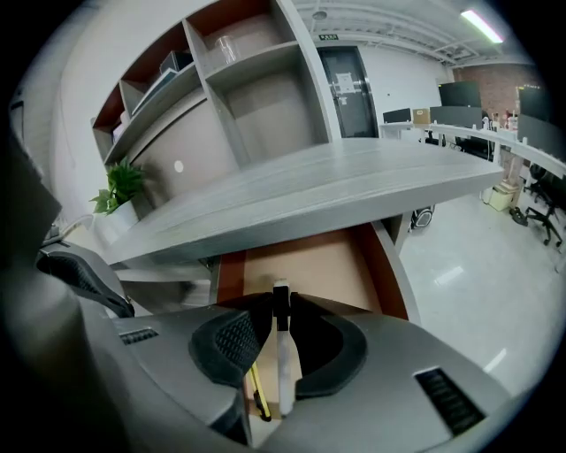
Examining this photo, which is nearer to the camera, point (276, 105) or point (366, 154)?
point (366, 154)

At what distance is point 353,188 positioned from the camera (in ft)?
0.164

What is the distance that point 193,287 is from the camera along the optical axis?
606 mm

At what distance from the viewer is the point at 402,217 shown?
9.1 cm

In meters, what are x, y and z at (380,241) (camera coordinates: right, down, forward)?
(0.092, 0.015, 0.108)

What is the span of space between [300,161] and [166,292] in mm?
836

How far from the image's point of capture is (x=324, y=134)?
299 mm

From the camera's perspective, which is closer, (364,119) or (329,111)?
(329,111)

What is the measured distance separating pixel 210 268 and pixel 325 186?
0.148 meters

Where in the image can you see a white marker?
(283,366)

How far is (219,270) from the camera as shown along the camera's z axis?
13.9 cm

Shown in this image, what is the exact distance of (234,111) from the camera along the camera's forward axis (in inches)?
13.66

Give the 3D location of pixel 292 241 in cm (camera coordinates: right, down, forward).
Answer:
(1.4, 2.3, 19.9)

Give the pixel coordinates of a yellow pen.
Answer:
[259,394]

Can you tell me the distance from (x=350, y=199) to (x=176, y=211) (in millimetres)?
197

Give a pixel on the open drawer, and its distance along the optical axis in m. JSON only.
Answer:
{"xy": [318, 265], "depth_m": 0.168}

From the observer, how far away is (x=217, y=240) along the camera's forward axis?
5.3 cm

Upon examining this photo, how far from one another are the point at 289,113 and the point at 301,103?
0.048 metres

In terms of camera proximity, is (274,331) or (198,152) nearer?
(274,331)

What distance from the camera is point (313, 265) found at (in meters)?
0.170
